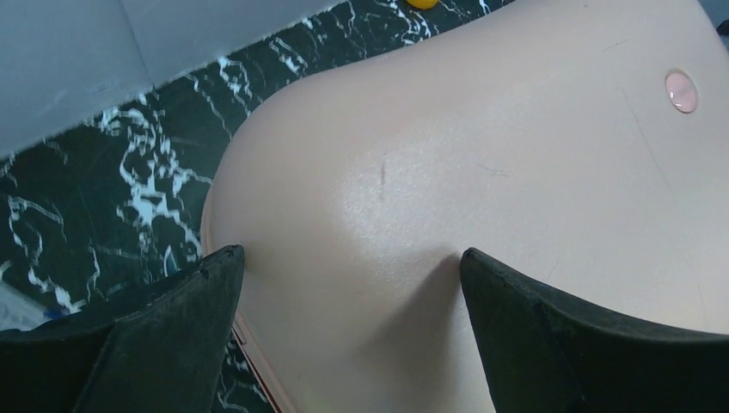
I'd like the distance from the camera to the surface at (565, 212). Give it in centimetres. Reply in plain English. The surface at (565, 212) sits 17.5 centimetres from the camera.
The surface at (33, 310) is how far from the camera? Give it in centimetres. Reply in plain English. The range from the camera to the surface at (33, 310) is 27.4 centimetres.
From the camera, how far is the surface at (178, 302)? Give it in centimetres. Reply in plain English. The range from the camera to the surface at (178, 302) is 9.3 centimetres.
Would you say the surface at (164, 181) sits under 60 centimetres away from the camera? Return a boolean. true
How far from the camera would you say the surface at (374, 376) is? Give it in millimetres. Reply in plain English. The surface at (374, 376) has a depth from the camera of 140 millimetres.
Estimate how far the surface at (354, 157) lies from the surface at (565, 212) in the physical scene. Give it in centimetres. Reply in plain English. The vector from the surface at (565, 212) to the surface at (354, 157) has a length of 10.7 centimetres.
